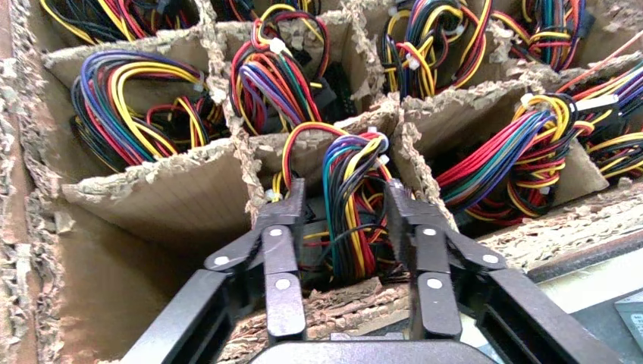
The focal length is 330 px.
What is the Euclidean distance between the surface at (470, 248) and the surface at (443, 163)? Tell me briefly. The distance separating the surface at (470, 248) and the surface at (443, 163) is roughly 6.4 in.
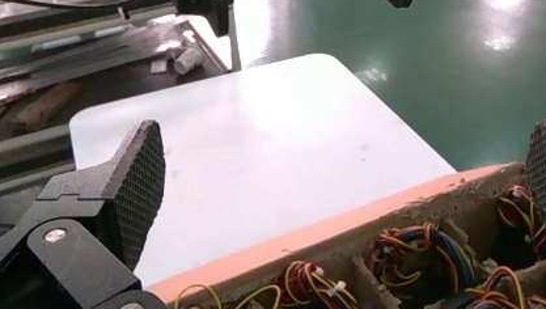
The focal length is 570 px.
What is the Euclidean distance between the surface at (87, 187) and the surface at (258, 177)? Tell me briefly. The distance separating the surface at (87, 187) and the surface at (258, 177) is roughly 30.3 in.
